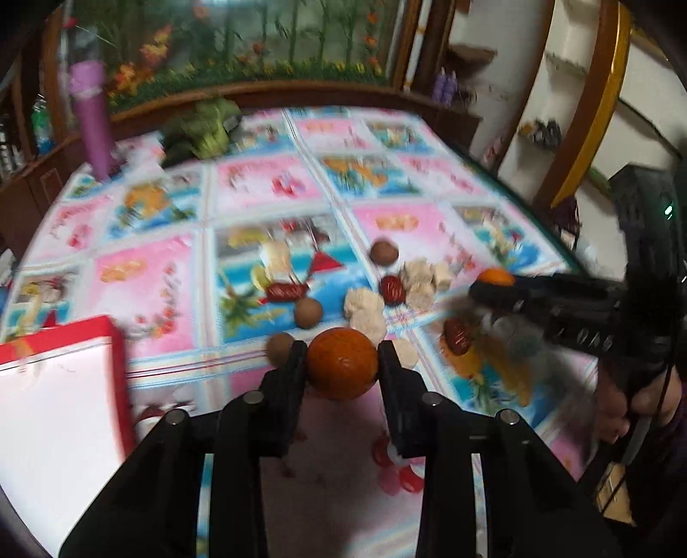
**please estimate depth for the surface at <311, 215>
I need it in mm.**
257 millimeters

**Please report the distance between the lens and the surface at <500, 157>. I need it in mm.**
1074 millimeters

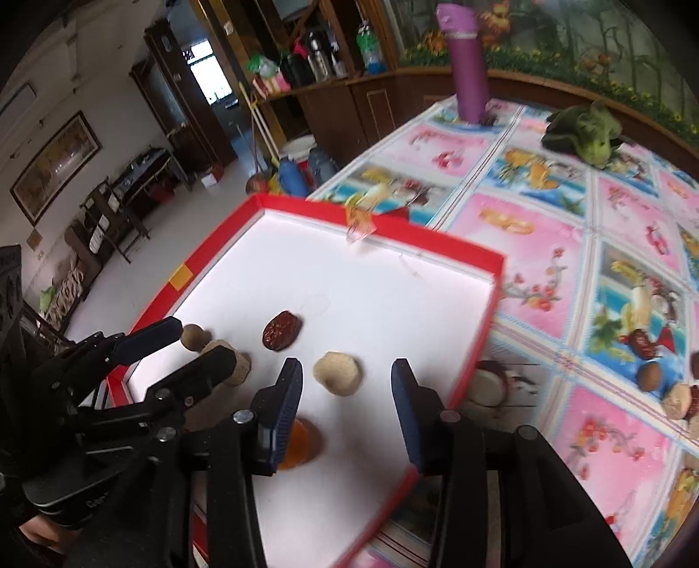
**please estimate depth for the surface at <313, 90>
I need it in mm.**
1139 millimeters

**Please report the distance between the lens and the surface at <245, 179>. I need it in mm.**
2366 millimeters

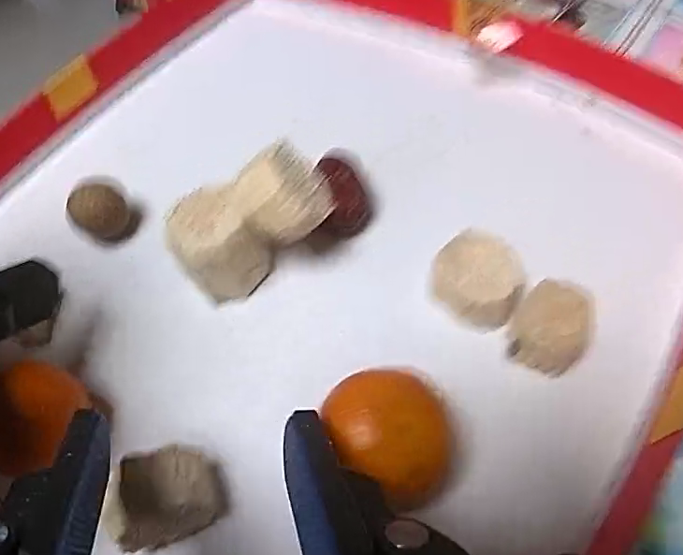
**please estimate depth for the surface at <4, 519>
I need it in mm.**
73 millimeters

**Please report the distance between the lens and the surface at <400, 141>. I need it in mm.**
207 millimeters

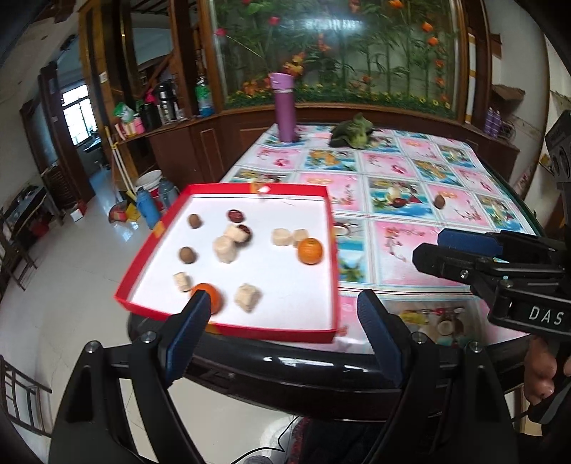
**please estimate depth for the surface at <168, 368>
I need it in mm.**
61 millimeters

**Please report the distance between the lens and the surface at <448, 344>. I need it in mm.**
161 millimeters

